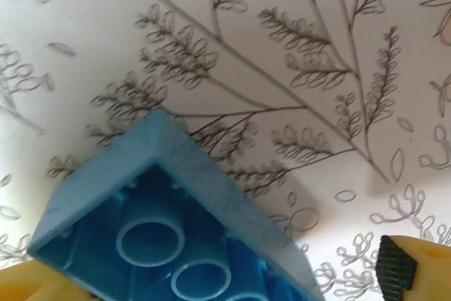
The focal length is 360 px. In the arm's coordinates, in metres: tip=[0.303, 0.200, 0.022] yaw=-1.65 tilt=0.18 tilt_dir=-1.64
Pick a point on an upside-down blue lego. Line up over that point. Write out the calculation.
Upside-down blue lego: pixel (179, 238)
Where the gripper would land: (250, 255)
Gap right in the picture ≈ -0.017 m
Gap up in the picture ≈ 0.022 m
Picture right, in the arm's axes = (cos(yaw), sin(yaw)) = (cos(-1.65), sin(-1.65)) = (-0.079, -0.997)
Picture up, in the arm's axes = (-sin(yaw), cos(yaw)) = (0.997, -0.079)
Move = gap right · picture right + gap up · picture up = -0.017 · (-0.079, -0.997) + 0.022 · (0.997, -0.079) = (0.023, 0.015) m
Goal = tip + move = (0.303, 0.200) + (0.023, 0.015) = (0.326, 0.215) m
Length of the move = √(0.023² + 0.015²) = 0.027 m
Lined up to begin with (within 0.02 m)? 0.027 ≥ 0.02, so no
